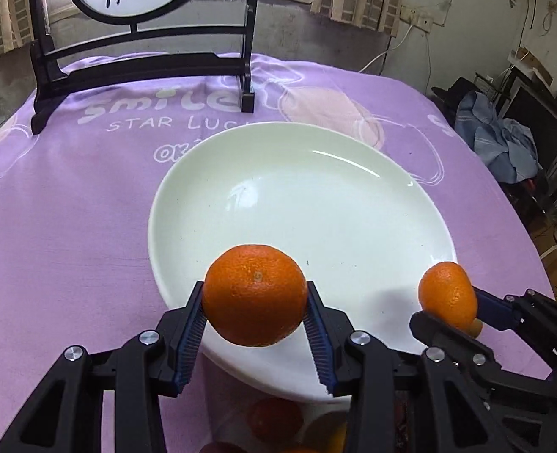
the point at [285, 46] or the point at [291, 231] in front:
point at [291, 231]
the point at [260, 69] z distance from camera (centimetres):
41.8
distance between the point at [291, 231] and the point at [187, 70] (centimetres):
29.9
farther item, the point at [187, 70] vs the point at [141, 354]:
point at [187, 70]
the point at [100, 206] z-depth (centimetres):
19.5
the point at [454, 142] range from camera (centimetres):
38.8
